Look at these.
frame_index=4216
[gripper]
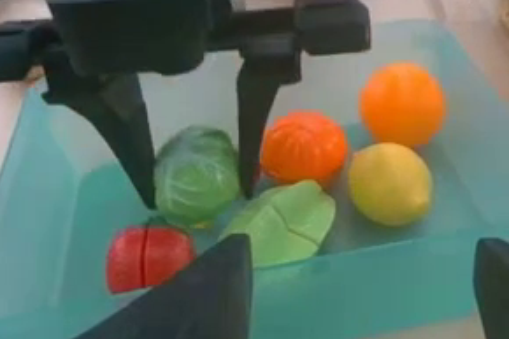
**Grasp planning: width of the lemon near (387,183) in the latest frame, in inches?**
1.7 inches

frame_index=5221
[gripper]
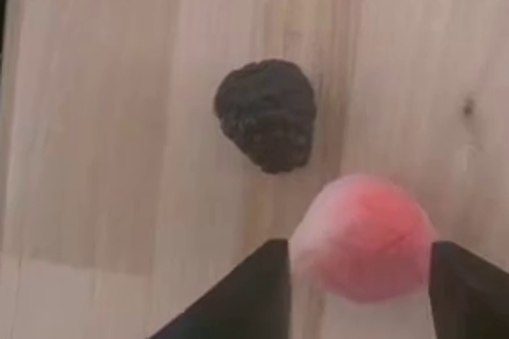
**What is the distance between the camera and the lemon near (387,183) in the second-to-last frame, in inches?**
11.6 inches

